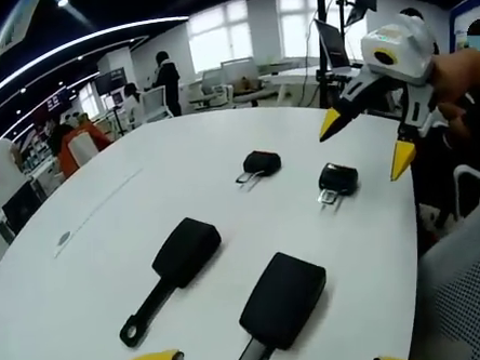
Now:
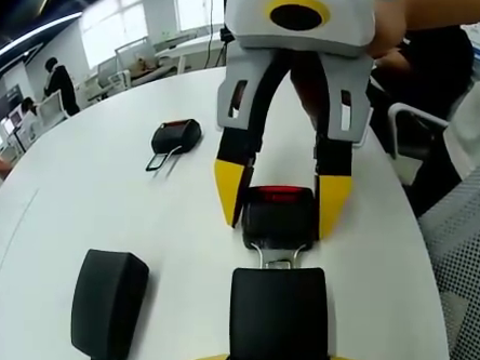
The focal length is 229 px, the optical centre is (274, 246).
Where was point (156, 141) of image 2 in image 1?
[246, 163]
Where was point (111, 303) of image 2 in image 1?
[191, 249]
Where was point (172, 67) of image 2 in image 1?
[273, 92]
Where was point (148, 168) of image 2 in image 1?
[237, 180]
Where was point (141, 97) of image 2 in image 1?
[239, 121]
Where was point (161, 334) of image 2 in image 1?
[215, 279]
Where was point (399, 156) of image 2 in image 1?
[460, 217]
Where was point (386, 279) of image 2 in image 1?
[377, 288]
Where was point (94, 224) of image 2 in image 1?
[188, 206]
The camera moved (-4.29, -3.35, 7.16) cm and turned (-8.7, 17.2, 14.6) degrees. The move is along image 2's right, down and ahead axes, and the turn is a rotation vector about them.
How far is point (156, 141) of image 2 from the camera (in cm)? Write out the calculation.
In image 1: (246, 163)
Lens distortion: too large to triangulate
Depth ≈ 21.4 cm
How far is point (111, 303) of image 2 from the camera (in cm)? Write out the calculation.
In image 1: (191, 249)
Lens distortion: too large to triangulate
Depth ≈ 11.2 cm
